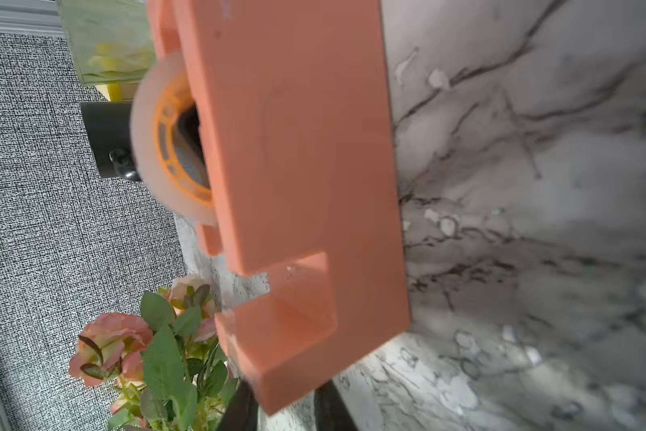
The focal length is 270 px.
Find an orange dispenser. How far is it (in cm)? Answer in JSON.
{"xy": [295, 208], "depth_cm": 6.8}
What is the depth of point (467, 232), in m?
0.08
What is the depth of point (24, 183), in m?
0.53
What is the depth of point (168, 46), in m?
0.08
